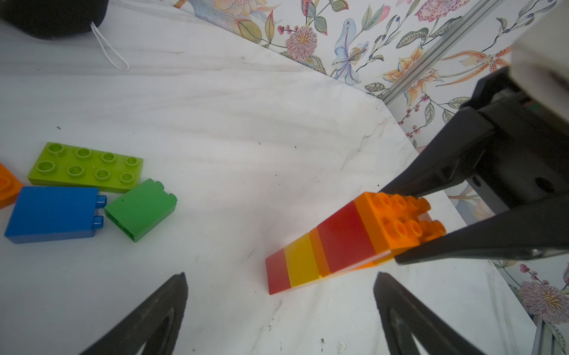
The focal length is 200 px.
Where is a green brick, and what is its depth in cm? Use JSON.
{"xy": [140, 209], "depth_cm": 15.9}
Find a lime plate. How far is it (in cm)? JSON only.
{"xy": [86, 166], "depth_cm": 15.9}
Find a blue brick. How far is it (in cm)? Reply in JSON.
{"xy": [51, 213], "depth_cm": 13.1}
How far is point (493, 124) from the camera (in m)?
0.103
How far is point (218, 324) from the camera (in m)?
0.160
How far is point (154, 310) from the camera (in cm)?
7.2
